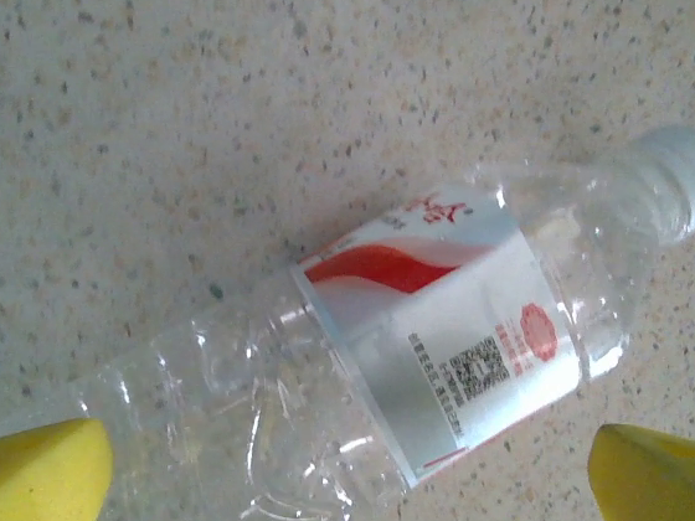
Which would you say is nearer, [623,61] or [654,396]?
[623,61]

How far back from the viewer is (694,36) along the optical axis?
0.180 meters

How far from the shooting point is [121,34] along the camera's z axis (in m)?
0.138

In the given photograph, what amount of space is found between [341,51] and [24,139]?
0.318 ft

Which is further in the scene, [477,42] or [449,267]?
[477,42]

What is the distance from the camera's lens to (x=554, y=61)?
0.554 feet

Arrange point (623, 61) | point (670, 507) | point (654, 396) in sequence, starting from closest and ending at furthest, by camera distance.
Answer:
point (670, 507), point (623, 61), point (654, 396)

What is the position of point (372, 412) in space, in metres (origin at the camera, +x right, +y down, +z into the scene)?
(0.005, 0.033, 0.103)

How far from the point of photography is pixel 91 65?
137 mm

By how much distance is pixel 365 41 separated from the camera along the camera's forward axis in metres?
0.154

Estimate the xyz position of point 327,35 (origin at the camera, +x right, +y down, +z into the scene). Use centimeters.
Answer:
(-0.6, -7.0, 15.1)

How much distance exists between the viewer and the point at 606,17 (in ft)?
0.562

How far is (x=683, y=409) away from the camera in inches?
7.98

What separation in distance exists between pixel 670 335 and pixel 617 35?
119 millimetres

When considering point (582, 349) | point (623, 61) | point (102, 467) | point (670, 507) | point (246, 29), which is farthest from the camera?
point (623, 61)

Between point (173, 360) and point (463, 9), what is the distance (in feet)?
0.485

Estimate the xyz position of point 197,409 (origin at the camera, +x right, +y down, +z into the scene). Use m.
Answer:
(-0.049, 0.049, 0.155)

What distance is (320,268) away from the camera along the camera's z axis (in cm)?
11.7

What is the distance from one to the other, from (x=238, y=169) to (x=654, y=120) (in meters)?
0.153

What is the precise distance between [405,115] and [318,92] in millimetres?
29

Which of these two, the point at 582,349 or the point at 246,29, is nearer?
the point at 582,349

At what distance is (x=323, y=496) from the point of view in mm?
170

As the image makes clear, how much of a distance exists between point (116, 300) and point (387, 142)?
9.9 centimetres
